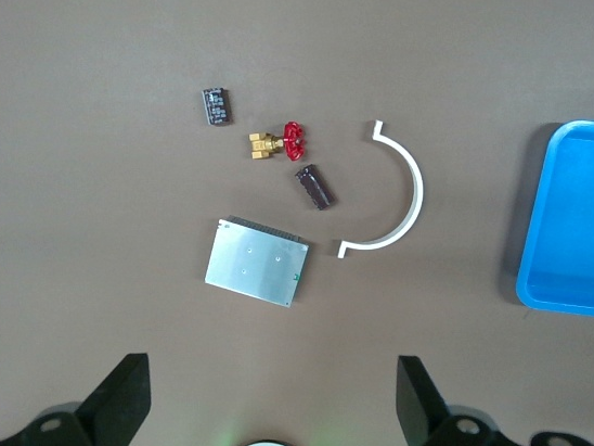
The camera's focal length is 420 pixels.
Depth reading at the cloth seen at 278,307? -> No cloth in view, so I can't say.
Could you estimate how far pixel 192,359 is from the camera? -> Approximately 27 inches.
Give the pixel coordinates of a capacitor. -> 315,187
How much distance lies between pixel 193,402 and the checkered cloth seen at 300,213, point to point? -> I can't see the checkered cloth here.
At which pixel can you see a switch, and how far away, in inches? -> No switch in view, so I can't say.
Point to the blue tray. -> 589,280
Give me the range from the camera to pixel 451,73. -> It's 22 inches away.
